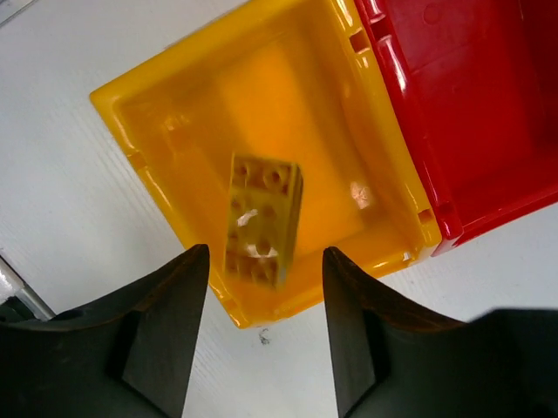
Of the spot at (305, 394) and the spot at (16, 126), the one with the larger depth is the spot at (305, 394).
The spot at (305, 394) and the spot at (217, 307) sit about 12.0 cm from each other.
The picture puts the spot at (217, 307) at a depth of 27.6 cm.
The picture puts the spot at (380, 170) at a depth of 18.4 cm.
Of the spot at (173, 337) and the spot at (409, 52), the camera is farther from the spot at (409, 52).
